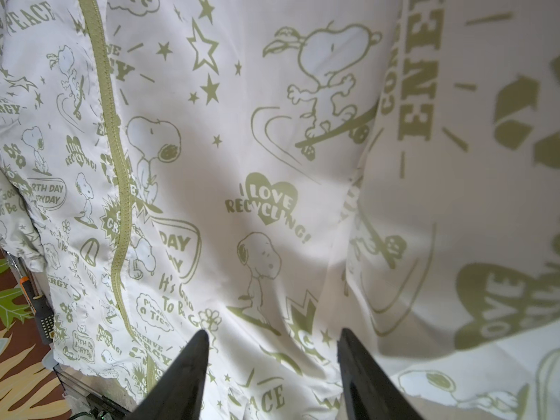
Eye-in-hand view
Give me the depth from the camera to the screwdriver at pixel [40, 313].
Approximately 17.7in.
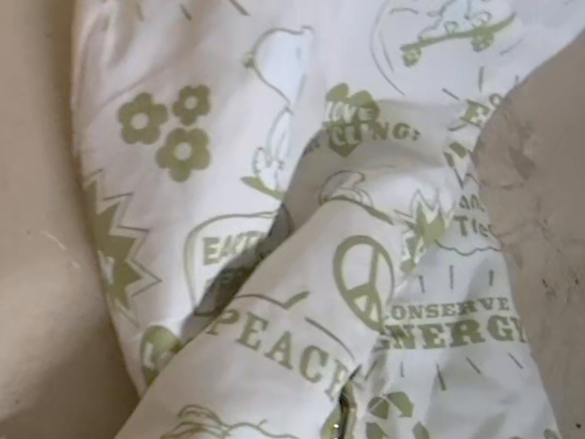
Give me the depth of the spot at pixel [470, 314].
Approximately 11.3in.
